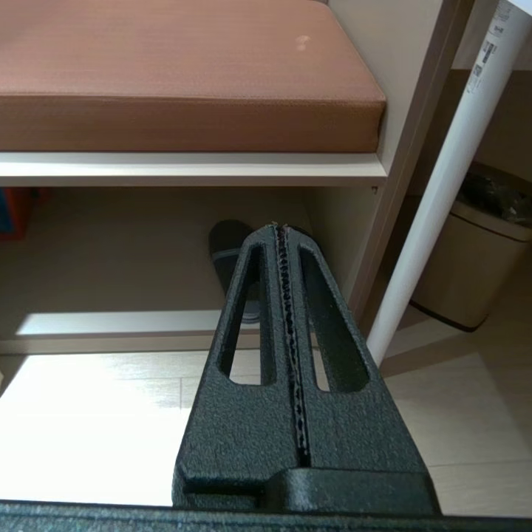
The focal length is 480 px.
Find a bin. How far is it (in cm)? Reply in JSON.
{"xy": [500, 209], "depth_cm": 83.6}
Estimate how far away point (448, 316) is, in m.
1.009
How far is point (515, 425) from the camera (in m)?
0.868
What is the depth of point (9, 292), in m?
0.959
